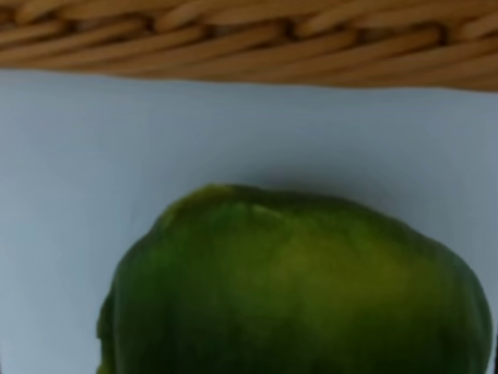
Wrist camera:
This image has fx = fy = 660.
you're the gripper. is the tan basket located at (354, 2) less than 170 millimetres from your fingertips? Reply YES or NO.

YES.

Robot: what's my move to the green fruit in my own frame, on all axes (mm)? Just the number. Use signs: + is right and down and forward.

[4, -1, 11]

